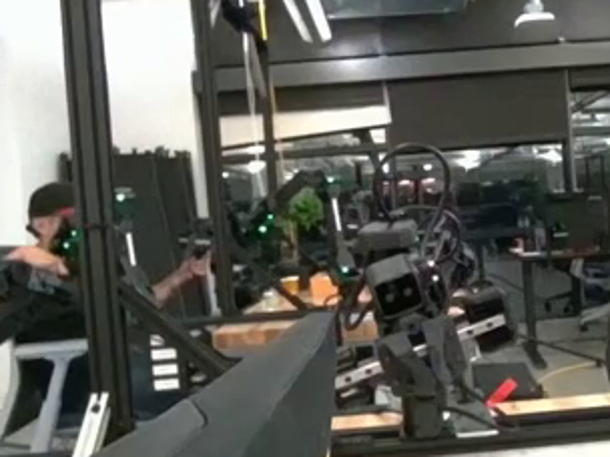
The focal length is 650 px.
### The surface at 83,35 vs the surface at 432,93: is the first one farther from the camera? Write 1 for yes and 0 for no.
0

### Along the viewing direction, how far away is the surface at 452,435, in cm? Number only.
75

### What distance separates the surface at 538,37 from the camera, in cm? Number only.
444

